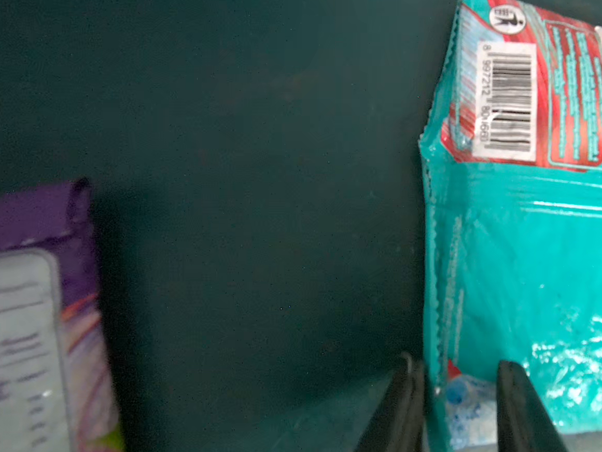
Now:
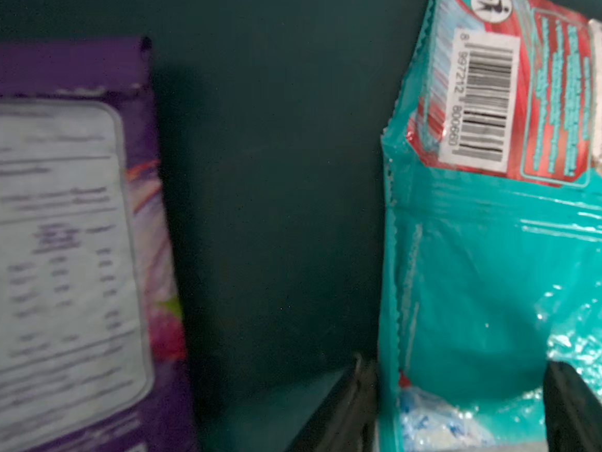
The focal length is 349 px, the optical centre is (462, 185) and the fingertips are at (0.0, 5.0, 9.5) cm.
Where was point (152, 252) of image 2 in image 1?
[88, 389]
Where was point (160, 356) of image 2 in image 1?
out of view
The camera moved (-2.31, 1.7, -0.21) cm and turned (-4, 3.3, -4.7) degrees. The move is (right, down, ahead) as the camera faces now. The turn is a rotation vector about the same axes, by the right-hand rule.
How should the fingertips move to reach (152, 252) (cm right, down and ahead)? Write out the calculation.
Same point in image 1: (88, 389)
Lens distortion: small
Corrected for the turn = (88, 389) rotated by (4, -3.3, 4.7) degrees = (41, 337)
Parallax in x = 41 - 152 = -111 px
Pixels from centre = 41 - 462 = -421 px
Depth = (focal length * move right - pixels from centre * move ahead) / parallax = (349 * (-2.31) - (-421) * (-0.21)) / (-111) = (-806.19 - 88.41) / (-111) = -894.6 / (-111) = 8.1 cm
Right of the camera = (x - centre x) * depth / focal length = (152 - 462) * 8.1 / 349 = -7.2 cm
Down from the camera = (y - centre y) * depth / focal length = (252 - 185) * 8.1 / 349 = 1.6 cm
From the fingertips = (right, down, depth) - fingertips = (-7.2, 1.6, 8.1) - (0.0, 5.0, 9.5) = (-7.2, -3.4, -1.4) cm
Would the fingertips close on that exact spot? no
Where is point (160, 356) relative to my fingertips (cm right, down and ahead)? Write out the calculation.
Same point in image 1: out of view, so can't triangulate
Depth ≈ 7.9 cm
Right of the camera ≈ -6.9 cm
Down from the camera ≈ 3.7 cm
From the fingertips = (right, down, depth) - fingertips = (-6.9, 3.7, 7.9) - (0.0, 5.0, 9.5) = (-6.9, -1.3, -1.6) cm
Would the fingertips close on that exact spot? no
